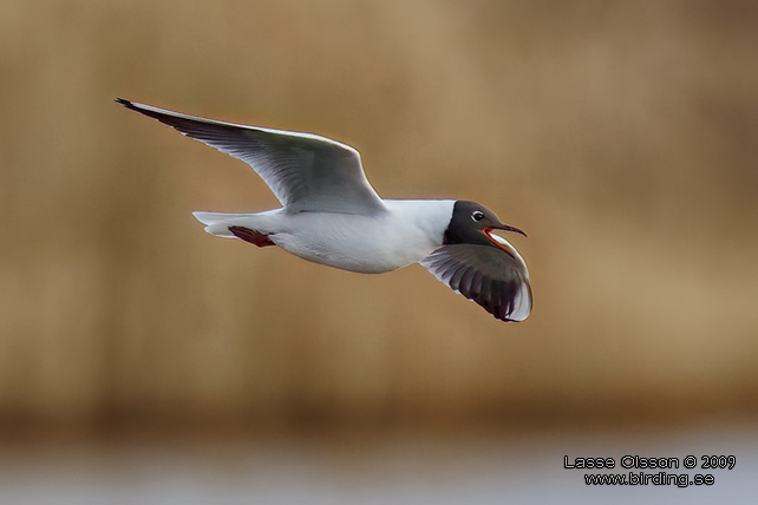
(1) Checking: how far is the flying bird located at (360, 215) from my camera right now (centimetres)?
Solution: It's 140.3 centimetres away.
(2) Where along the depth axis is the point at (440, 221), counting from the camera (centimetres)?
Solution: I'd estimate 139.2 centimetres.
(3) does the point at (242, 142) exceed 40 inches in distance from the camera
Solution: yes
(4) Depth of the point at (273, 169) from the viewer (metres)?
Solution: The camera is 1.418 metres from the point at (273, 169).
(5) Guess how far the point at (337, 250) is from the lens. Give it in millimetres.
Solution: It's 1375 millimetres away.
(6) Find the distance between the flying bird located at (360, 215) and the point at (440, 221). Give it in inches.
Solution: Approximately 3.2 inches.
